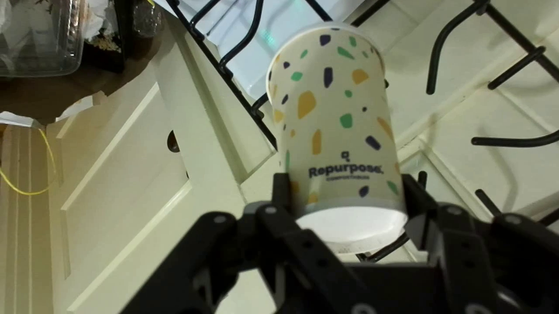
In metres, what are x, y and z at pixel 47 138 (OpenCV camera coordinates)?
(-1.136, -0.094, 1.553)

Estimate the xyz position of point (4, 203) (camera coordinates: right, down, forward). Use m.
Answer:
(-1.057, 0.173, 1.221)

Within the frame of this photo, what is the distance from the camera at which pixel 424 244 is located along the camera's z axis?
0.437ft

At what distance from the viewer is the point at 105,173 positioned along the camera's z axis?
3.567 feet

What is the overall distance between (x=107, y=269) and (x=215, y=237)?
0.98 meters

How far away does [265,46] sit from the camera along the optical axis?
1.406 ft

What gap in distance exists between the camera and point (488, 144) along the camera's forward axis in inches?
11.85

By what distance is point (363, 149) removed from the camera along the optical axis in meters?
0.15

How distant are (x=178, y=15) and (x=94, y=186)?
3.051ft

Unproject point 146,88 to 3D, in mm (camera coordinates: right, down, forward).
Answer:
(-453, -233, 1068)

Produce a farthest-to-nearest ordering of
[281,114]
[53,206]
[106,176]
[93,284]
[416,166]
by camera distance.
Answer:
[53,206]
[106,176]
[93,284]
[416,166]
[281,114]

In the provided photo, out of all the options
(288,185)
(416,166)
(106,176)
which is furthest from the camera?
(106,176)

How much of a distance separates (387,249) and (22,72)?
0.62 m

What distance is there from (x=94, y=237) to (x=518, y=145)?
111.4 cm

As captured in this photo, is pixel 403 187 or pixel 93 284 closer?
pixel 403 187

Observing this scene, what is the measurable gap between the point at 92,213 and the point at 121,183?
0.18 meters

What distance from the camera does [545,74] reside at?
290 millimetres

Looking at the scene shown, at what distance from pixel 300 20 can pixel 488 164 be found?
27.0 centimetres

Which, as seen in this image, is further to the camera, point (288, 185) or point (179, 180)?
point (179, 180)

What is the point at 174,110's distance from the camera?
634mm

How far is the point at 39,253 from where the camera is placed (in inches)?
44.47

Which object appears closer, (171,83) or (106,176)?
(171,83)

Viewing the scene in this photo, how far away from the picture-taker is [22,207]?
1228 mm
